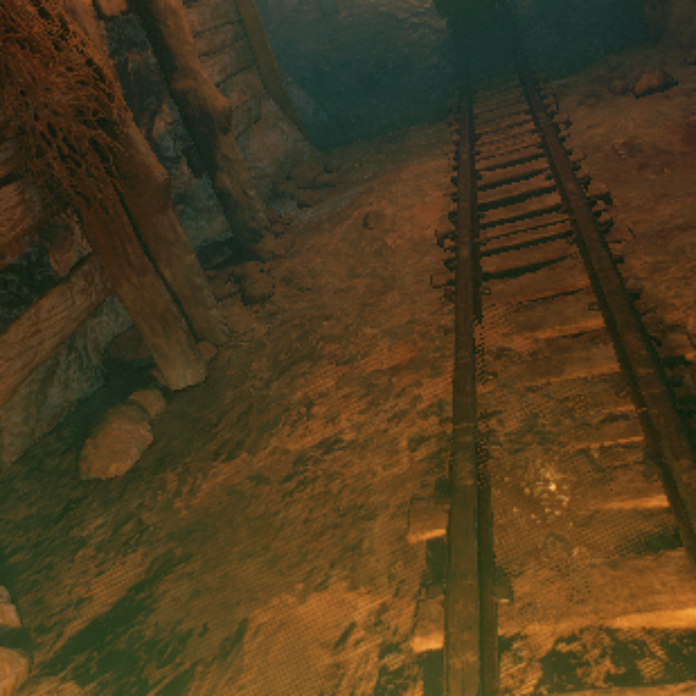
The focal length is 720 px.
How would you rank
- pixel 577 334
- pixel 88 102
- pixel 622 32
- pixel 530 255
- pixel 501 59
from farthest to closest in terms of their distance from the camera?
pixel 501 59
pixel 622 32
pixel 530 255
pixel 88 102
pixel 577 334

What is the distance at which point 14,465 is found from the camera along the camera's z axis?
4.20m

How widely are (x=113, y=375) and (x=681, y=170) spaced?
4.04m

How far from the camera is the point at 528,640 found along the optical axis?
6.95ft

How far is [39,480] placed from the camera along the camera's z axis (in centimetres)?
400

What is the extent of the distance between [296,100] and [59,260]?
5254 mm

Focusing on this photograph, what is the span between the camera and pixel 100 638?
109 inches

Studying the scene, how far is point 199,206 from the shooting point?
6.96 m

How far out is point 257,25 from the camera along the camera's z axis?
771cm

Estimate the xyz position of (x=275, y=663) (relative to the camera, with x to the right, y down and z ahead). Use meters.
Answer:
(-0.22, 0.97, 2.41)

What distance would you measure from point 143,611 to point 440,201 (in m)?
3.77

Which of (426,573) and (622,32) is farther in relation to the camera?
(622,32)

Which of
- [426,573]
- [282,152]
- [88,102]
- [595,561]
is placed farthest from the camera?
[282,152]

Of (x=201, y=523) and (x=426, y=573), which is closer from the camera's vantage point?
(x=426, y=573)

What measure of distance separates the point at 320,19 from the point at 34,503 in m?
10.8

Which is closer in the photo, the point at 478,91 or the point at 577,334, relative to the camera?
the point at 577,334

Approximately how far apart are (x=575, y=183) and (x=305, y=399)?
2.42 meters

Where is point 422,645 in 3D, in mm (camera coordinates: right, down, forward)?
(224, 855, 2227)

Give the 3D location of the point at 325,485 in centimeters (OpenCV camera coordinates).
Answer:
(-9, 54, 305)

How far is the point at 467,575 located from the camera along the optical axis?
2.25m

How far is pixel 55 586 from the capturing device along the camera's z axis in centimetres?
317

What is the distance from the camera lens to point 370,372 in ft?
11.6

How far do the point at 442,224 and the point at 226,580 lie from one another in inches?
119
